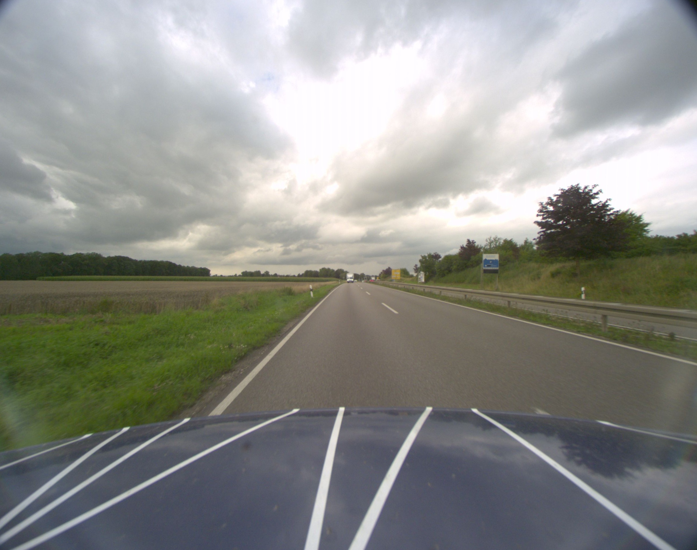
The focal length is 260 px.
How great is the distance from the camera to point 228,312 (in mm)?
11215

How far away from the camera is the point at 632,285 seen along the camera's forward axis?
1979 cm

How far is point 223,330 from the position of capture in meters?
8.91

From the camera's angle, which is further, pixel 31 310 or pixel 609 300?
pixel 609 300

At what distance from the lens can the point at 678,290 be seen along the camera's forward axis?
55.4 ft

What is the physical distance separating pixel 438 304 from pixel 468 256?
54.5 m

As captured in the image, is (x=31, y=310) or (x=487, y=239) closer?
(x=31, y=310)

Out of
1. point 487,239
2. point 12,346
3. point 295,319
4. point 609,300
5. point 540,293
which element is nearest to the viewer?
point 12,346

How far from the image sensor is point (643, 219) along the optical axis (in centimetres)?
3027

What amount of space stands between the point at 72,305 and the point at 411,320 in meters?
13.9

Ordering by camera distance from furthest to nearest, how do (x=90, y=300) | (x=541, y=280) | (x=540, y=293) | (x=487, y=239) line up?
(x=487, y=239) > (x=541, y=280) > (x=540, y=293) > (x=90, y=300)

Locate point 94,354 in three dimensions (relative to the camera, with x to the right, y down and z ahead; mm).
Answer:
(-5299, 1673, 5230)

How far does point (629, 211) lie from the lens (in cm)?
3338

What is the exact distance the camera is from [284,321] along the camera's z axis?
920 cm

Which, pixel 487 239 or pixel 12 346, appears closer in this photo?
pixel 12 346

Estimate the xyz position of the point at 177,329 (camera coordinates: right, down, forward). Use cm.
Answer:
(-539, 173, 796)

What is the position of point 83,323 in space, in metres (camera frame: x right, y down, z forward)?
(-9.18, 1.68, 8.68)

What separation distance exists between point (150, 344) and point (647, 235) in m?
45.0

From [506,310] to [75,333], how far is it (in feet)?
50.9

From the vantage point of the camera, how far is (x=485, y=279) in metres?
47.0

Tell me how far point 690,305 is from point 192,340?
25.4 metres

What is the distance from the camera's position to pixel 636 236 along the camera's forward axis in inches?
1194

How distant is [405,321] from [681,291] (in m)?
20.2
